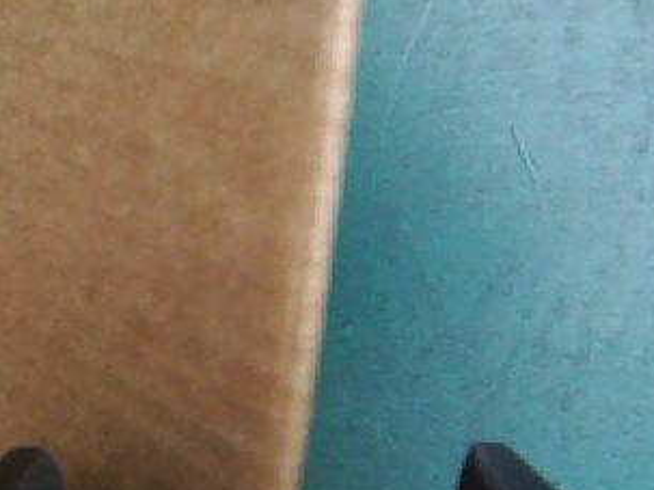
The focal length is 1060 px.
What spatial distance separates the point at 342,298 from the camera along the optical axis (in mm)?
209

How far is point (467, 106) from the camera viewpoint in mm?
203

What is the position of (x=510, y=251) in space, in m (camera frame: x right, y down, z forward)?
(0.035, 0.001, 0.208)

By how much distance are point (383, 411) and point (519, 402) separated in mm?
26

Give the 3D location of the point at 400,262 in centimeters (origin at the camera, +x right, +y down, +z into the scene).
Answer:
(1.4, 0.3, 20.8)

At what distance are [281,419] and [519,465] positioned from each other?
0.092ft

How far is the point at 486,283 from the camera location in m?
0.21

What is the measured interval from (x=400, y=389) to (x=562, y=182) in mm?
51

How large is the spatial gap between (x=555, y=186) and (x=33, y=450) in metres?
0.12

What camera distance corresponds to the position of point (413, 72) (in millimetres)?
202

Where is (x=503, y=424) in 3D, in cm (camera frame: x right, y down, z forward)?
(3.4, 3.5, 21.3)

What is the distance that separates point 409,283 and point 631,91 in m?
0.05

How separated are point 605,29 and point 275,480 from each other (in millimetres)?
128

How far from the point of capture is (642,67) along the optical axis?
0.661 ft

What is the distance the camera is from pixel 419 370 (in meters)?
0.21

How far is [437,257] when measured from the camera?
0.21m

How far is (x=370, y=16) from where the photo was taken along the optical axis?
0.20m

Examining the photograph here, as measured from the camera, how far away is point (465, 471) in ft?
0.38
